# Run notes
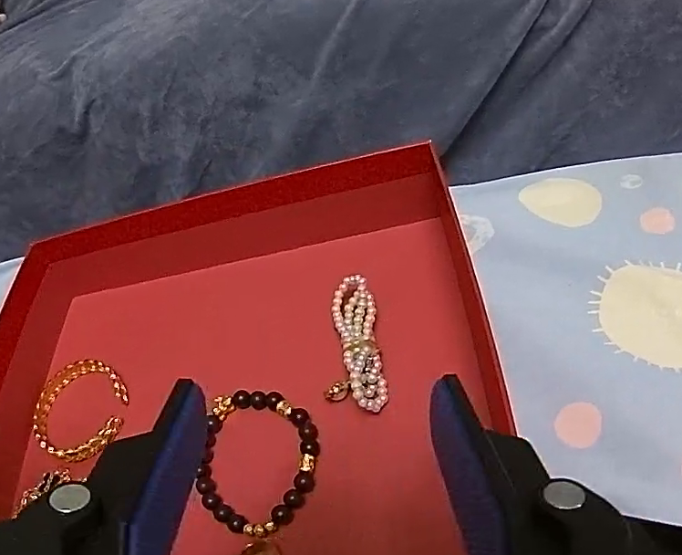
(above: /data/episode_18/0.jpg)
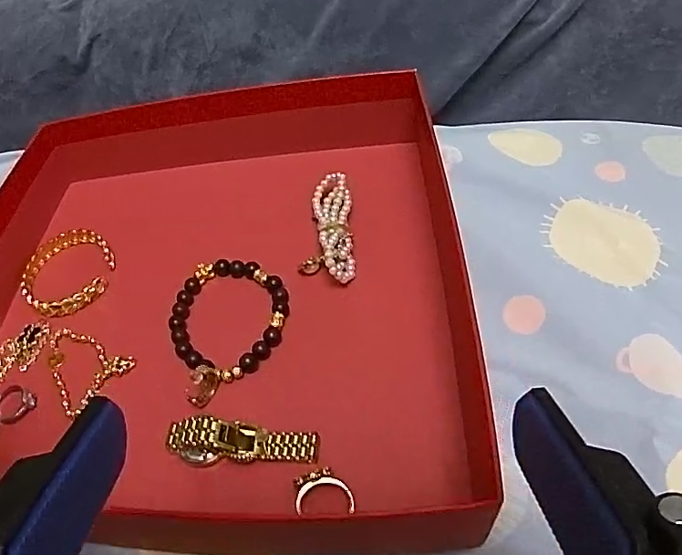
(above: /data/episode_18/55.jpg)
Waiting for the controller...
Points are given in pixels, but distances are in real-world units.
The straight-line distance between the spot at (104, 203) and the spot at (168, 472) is 0.191 meters.
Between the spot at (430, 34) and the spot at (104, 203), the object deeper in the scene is the spot at (430, 34).
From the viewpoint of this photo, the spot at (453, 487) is 0.191 meters away.
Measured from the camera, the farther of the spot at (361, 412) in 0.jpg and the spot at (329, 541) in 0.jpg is the spot at (361, 412) in 0.jpg.
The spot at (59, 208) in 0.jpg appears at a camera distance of 0.830 meters.
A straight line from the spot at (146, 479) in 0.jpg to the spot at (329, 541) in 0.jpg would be 0.137 meters long.
